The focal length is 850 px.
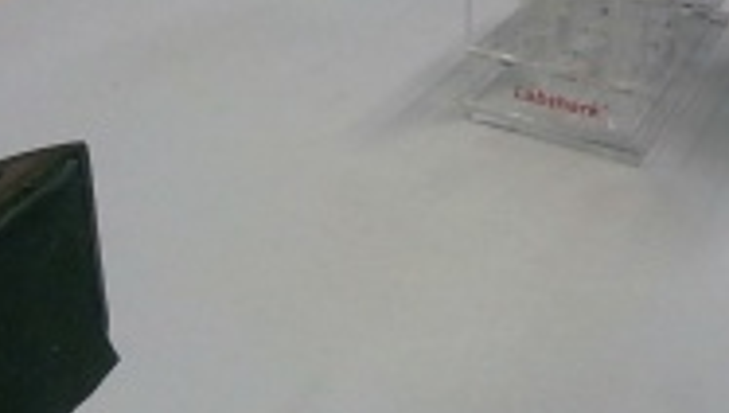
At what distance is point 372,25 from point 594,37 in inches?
6.16

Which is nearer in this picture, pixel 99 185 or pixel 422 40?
pixel 99 185

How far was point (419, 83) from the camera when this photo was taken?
0.39m

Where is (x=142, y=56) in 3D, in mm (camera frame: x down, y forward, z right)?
(-75, 427, -109)

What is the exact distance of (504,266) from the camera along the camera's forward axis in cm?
28.6

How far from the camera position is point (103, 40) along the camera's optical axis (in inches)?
17.41

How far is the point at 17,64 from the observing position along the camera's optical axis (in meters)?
0.42

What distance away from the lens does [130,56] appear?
42.7cm

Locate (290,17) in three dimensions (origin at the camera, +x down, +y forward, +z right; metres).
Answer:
(-0.103, 0.459, -0.039)

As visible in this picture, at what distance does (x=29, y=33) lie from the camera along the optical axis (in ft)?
1.49

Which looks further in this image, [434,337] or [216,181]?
[216,181]

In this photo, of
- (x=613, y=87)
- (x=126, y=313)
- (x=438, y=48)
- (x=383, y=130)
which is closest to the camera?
(x=126, y=313)

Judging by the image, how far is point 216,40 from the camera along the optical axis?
43.8cm

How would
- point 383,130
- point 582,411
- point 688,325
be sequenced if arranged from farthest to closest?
point 383,130
point 688,325
point 582,411

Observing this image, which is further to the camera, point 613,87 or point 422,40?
point 422,40

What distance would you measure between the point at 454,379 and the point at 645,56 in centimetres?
14.9

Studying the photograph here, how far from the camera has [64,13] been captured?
471mm

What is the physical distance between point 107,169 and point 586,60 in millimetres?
195

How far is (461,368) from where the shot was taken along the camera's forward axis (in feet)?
0.82

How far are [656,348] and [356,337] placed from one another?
0.298 ft

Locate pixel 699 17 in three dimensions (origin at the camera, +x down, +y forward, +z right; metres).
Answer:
(-0.100, 0.428, 0.177)

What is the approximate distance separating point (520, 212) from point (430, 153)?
0.171ft
